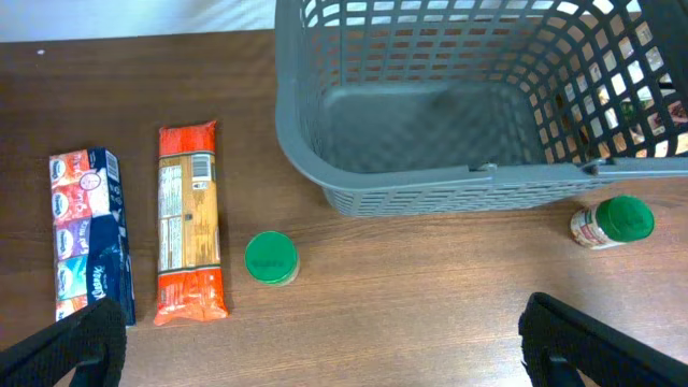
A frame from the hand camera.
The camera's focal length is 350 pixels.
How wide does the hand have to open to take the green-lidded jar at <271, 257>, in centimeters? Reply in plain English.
Close to 6.7 centimeters.
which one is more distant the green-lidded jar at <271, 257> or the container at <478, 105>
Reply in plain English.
The container is farther.
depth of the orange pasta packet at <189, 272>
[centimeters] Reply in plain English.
That's 48.7 centimeters.
